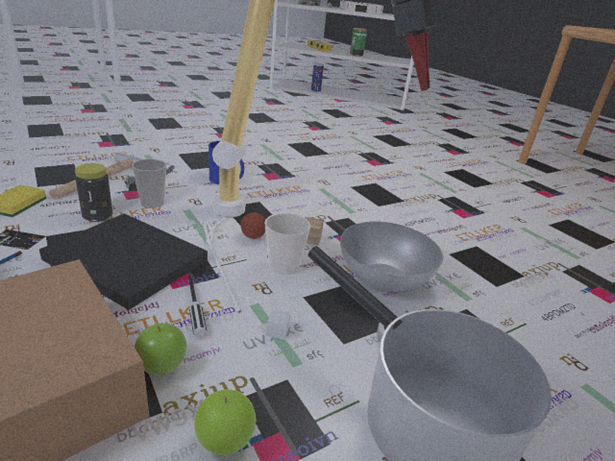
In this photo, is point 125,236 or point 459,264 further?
point 459,264

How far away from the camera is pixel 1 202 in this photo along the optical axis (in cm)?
93.7

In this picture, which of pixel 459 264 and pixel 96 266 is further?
pixel 459 264

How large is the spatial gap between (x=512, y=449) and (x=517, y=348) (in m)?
0.146

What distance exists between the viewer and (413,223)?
1.099m

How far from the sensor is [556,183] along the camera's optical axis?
57.26 inches

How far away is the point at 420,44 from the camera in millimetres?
810

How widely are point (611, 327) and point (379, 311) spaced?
0.513 meters

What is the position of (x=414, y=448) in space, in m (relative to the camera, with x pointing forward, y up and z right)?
(0.493, -0.245, 0.120)

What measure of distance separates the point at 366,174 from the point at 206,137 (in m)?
0.569

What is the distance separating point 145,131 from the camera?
1501 mm

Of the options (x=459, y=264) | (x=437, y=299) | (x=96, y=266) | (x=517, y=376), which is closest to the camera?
(x=517, y=376)

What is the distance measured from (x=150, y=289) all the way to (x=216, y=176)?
0.489 meters

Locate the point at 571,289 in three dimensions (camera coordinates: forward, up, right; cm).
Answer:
(90.8, -12.2, 54.6)

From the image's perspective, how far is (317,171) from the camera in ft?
4.387

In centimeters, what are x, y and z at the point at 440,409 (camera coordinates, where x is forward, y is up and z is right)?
(60.5, -24.7, 18.4)

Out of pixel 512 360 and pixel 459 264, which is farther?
pixel 459 264

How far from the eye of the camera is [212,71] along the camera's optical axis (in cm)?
250.9

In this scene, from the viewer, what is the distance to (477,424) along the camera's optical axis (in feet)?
1.938

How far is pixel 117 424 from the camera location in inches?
20.67

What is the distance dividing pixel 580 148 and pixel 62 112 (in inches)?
78.91

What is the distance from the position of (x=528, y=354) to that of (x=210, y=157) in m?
0.876

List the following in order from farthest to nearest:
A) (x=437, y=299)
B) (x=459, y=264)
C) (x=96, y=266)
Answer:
(x=459, y=264)
(x=437, y=299)
(x=96, y=266)
